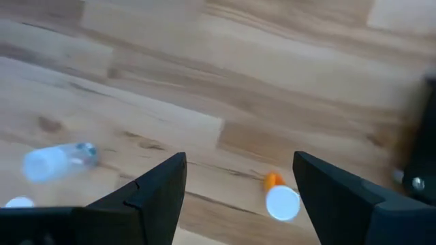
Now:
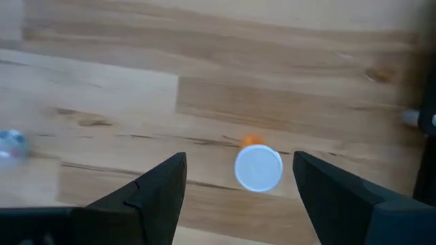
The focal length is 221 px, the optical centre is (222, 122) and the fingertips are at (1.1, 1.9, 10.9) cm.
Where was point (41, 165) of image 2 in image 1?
[104, 173]
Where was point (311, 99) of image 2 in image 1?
[323, 151]
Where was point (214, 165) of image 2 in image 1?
[243, 192]
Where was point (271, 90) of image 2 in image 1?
[292, 141]
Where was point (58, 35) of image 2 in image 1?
[137, 78]
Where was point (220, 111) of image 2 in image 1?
[251, 151]
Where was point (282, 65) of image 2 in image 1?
[302, 122]
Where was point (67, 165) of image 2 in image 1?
[124, 177]
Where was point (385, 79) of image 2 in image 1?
[381, 144]
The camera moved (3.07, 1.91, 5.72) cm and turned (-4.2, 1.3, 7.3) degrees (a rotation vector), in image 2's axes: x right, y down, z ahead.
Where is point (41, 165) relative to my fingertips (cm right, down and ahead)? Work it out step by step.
Match in image 1: (104, 173)
Lens distortion: small
Corrected for the turn = (104, 173) rotated by (4.2, -1.3, -7.3) degrees = (106, 171)
Parallax in x = 106 - 41 = 65 px
Pixels from centre = 106 - 222 = -116 px
Depth = (focal length * move right - pixels from centre * move ahead) / parallax = (221 * 3.07 - (-116) * 5.72) / 65 = (678.47 - (-663.52)) / 65 = 1341.99 / 65 = 20.6 cm
Right of the camera ~ -17.2 cm
Down from the camera ~ 4.0 cm
Offset = (right, down, depth) - fingertips = (-17.2, 4.0, 20.6) - (1.1, 1.9, 10.9) = (-18.3, 2.1, 9.7) cm
Is that point where the fingertips would close? no
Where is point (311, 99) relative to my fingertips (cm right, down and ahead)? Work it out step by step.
Match in image 1: (323, 151)
Lens distortion: small
Corrected for the turn = (323, 151) rotated by (4.2, -1.3, -7.3) degrees = (318, 122)
Parallax in y = 122 - 99 = 23 px
Pixels from centre = 122 - 122 = 0 px
Depth = (focal length * move down - pixels from centre * move ahead) / parallax = (221 * 1.91 - 0 * 5.72) / 23 = (422.11 - 0) / 23 = 422.11 / 23 = 18.4 cm
Right of the camera = (x - centre x) * depth / focal length = (311 - 222) * 18.4 / 221 = 7.4 cm
Down from the camera = (y - centre y) * depth / focal length = (99 - 122) * 18.4 / 221 = -1.9 cm
Offset = (right, down, depth) - fingertips = (7.4, -1.9, 18.4) - (1.1, 1.9, 10.9) = (6.3, -3.8, 7.5) cm
Is that point where the fingertips would close? no
